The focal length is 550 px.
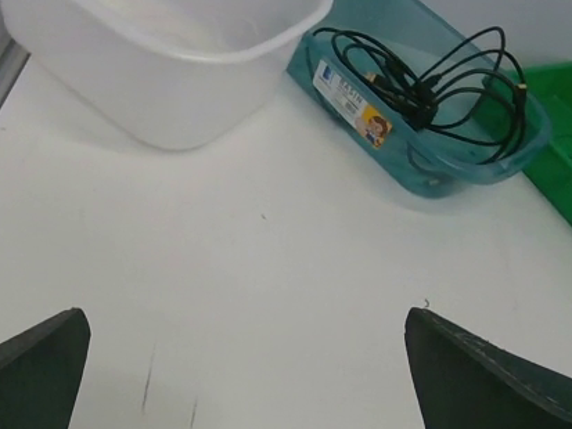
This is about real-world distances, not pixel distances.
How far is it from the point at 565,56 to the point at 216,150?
0.634 m

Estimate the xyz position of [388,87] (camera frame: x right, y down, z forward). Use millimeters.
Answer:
(142, -176, 784)

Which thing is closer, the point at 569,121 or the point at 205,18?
the point at 205,18

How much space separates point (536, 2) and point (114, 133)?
659 mm

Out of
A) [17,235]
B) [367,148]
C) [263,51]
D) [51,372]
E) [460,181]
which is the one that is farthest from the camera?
[367,148]

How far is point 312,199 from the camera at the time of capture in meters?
0.618

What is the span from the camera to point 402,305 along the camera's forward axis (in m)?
0.566

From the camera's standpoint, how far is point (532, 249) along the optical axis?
2.258ft

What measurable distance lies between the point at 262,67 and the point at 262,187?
0.128 metres

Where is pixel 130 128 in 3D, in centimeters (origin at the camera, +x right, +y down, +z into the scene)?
(-16.5, -9.1, 57.4)

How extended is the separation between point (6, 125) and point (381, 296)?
425 mm

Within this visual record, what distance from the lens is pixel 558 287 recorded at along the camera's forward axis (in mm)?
661

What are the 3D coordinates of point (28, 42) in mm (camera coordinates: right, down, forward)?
(-283, -189, 591)

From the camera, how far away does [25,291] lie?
445 mm

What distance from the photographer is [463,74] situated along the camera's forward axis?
812 mm

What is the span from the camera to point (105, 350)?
0.436 metres

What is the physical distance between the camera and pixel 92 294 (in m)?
0.463

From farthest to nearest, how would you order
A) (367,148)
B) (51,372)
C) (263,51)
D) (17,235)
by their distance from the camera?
(367,148) > (263,51) > (17,235) > (51,372)

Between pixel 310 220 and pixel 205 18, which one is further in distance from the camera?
pixel 205 18

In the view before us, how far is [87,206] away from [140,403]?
0.661 feet

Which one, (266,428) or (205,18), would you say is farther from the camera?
(205,18)

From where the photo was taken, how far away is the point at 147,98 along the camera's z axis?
0.523 m

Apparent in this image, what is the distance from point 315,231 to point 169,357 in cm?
21.7
